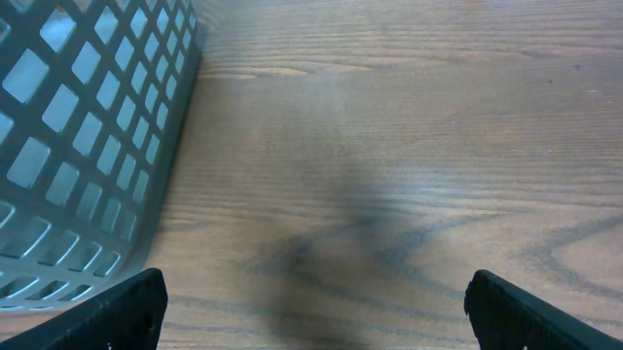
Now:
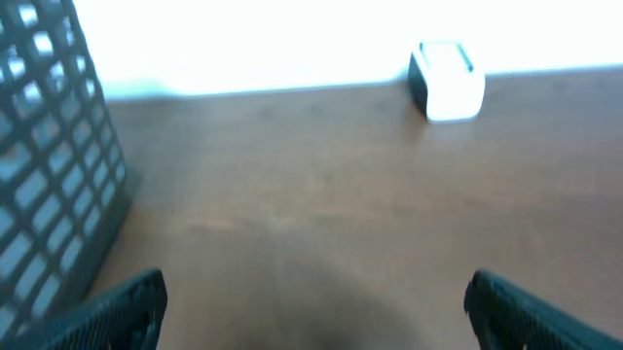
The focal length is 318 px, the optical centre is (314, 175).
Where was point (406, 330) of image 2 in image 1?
[446, 157]
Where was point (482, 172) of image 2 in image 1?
[550, 20]
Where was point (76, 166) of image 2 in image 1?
[162, 9]
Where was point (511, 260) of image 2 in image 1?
[557, 105]
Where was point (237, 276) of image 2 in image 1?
[302, 114]
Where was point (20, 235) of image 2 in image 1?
[141, 65]
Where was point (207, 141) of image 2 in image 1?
out of view
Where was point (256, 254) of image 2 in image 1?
[317, 96]
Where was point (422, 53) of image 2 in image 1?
out of view
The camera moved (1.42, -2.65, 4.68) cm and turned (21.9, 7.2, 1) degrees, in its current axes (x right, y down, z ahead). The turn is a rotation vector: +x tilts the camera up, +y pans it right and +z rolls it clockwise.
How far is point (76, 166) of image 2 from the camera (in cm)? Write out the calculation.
Same point in image 1: (162, 9)
Lens distortion: small
Corrected for the turn = (162, 9) rotated by (-21.9, -7.2, -1) degrees = (129, 140)
Disparity in x = 129 − 76 = 53 px
Pixels from centre = 129 − 314 = -185 px
Depth = (focal length × move right − pixels from centre × move ahead) ÷ disparity = (318 × 1.42 − (-185) × 4.68) ÷ 53 = (451.56 − (-865.8)) ÷ 53 = 1317.36 ÷ 53 = 24.9 cm
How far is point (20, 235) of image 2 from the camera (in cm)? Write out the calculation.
Same point in image 1: (141, 65)
Lens distortion: small
Corrected for the turn = (141, 65) rotated by (-21.9, -7.2, -1) degrees = (96, 191)
Disparity in x = 96 − 20 = 76 px
Pixels from centre = 96 − 314 = -218 px
Depth = (focal length × move right − pixels from centre × move ahead) ÷ disparity = (318 × 1.42 − (-218) × 4.68) ÷ 76 = (451.56 − (-1020.24)) ÷ 76 = 1471.8 ÷ 76 = 19.4 cm
